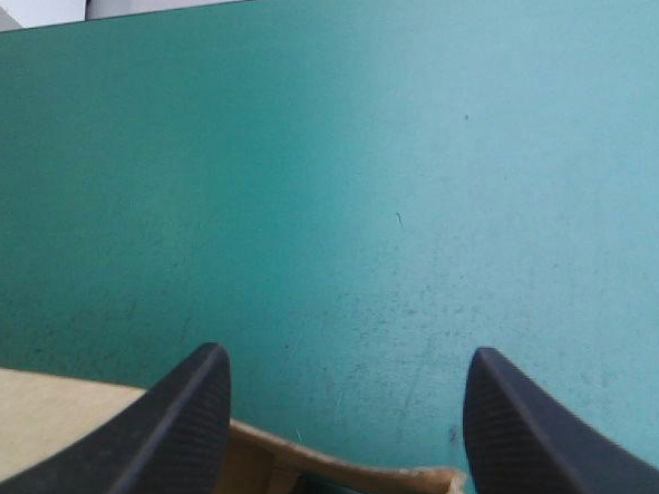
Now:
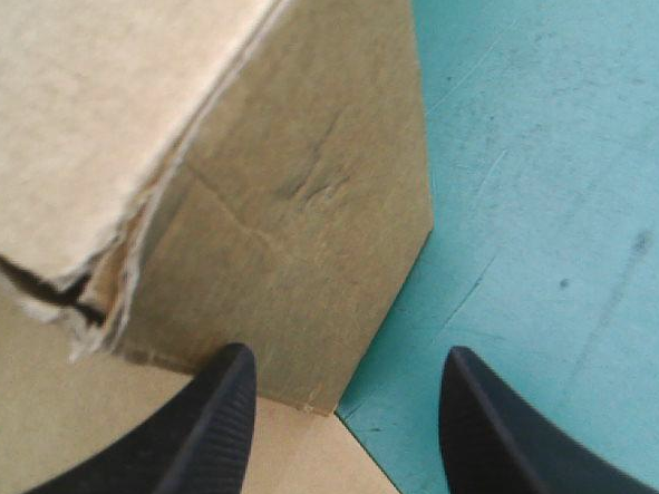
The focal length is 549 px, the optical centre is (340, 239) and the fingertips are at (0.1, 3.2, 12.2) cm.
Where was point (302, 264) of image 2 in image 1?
out of view
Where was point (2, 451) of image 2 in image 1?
out of view
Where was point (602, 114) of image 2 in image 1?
[397, 343]
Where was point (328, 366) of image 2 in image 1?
out of view
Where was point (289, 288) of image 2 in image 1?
out of view
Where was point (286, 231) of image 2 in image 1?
out of view
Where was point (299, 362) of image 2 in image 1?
out of view
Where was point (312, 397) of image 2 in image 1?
out of view
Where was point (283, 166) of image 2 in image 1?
out of view
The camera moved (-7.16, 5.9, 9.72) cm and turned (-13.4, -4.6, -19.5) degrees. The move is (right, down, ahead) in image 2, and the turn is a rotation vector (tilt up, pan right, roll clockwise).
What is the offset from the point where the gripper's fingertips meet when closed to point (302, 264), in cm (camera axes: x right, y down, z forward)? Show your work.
In image 1: out of view, so can't triangulate
Depth by eye ~ 13.2 cm
Right of the camera = (x - centre x) * depth / focal length = (302 - 340) * 13.2 / 549 = -0.9 cm
Down from the camera = (y - centre y) * depth / focal length = (264 - 239) * 13.2 / 549 = 0.6 cm
From the fingertips = (right, down, depth) - fingertips = (-0.9, 0.6, 13.2) - (0.1, 3.2, 12.2) = (-1.0, -2.6, 1.0) cm
Between the fingers? no
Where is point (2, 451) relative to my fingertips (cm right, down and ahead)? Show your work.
In image 1: out of view, so can't triangulate
Depth by eye ~ 29.9 cm
Right of the camera ~ -18.2 cm
Down from the camera ~ 11.4 cm
From the fingertips = (right, down, depth) - fingertips = (-18.2, 11.4, 29.9) - (0.1, 3.2, 12.2) = (-18.3, 8.2, 17.7) cm
Between the fingers? no
